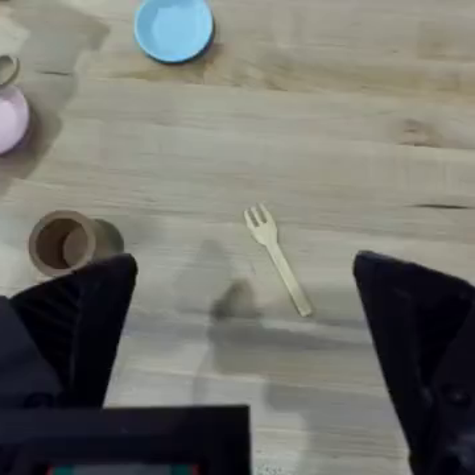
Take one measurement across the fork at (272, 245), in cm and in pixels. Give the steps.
Physical size ≈ 11.3 cm
Edge pixels: (251, 208), (312, 313)
Size in the image = √((312 - 251)² + (313 - 208)²) = 121 px
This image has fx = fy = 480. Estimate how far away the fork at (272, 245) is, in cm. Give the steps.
Distance from the camera = focal length × physical size / size in the image = 480 × 11.3 / 121 = 44.8 cm
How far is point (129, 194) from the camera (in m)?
0.468
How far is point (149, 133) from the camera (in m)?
0.476
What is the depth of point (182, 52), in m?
0.480
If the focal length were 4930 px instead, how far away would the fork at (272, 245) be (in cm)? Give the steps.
Distance from the camera = focal length × physical size / size in the image = 4930 × 11.3 / 121 = 460.4 cm
